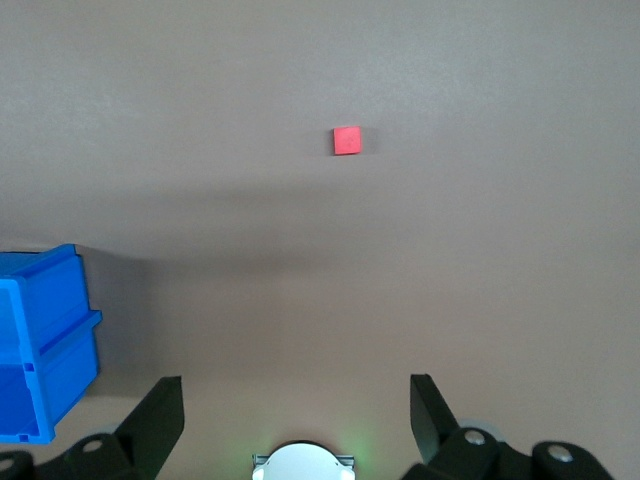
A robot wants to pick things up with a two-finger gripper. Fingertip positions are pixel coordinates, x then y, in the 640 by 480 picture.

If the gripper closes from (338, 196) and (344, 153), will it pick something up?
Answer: No

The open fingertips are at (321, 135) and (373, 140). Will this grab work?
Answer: Yes

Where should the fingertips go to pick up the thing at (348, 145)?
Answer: [[327, 141], [367, 139]]

